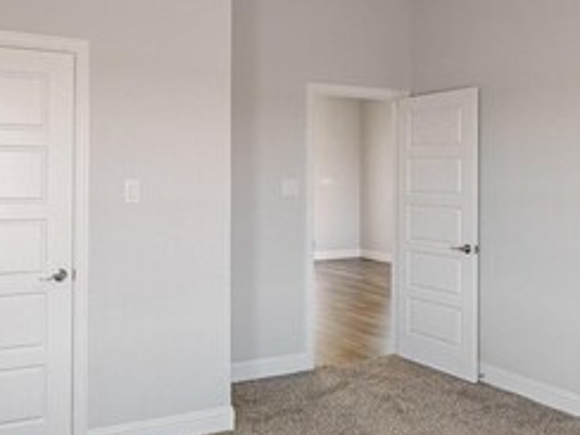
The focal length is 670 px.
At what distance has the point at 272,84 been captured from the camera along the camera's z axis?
519 centimetres

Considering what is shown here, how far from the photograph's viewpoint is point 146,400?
397 centimetres

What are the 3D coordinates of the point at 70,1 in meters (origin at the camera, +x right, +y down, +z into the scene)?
(-1.19, -1.19, 3.68)

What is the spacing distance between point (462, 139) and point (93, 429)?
10.6 ft

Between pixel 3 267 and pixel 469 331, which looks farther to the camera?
pixel 469 331

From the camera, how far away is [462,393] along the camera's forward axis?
4731mm

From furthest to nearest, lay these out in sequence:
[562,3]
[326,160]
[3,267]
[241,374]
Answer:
[326,160] > [241,374] > [562,3] > [3,267]

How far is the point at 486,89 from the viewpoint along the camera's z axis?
4920 millimetres

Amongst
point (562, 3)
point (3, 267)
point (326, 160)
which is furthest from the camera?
point (326, 160)

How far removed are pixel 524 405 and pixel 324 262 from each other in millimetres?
6800

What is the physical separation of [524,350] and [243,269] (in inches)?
83.0

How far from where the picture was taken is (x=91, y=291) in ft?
12.5

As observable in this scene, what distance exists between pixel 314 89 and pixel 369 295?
3.66 meters

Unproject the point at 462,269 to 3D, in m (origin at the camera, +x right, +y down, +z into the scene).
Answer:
(1.33, 0.39, 5.10)

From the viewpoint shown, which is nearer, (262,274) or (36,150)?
(36,150)

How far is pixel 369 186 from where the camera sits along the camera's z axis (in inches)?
460

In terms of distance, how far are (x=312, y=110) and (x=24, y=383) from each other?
2856 millimetres

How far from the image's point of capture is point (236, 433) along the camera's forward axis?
4.08 m

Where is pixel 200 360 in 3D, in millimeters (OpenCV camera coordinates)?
(-517, 841, 4118)

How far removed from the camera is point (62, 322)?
12.3ft

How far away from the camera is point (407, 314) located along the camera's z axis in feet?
18.6

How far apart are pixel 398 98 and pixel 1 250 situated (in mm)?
3453

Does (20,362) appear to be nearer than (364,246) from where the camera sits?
Yes
